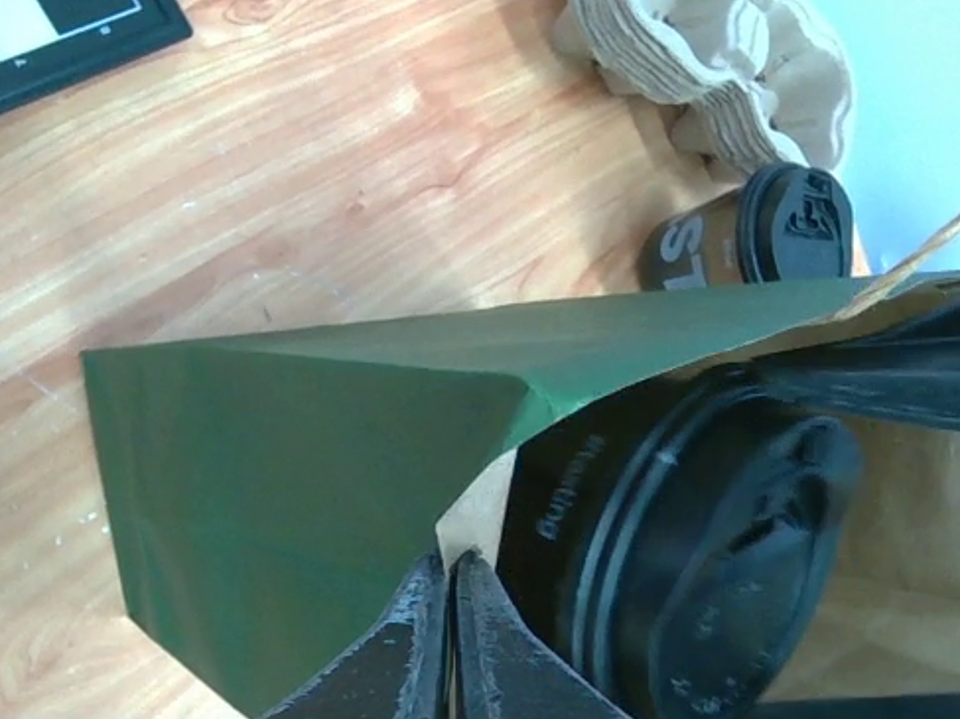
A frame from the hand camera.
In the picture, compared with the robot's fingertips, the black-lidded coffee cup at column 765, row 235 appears higher.
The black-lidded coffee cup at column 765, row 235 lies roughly 14in from the fingertips.
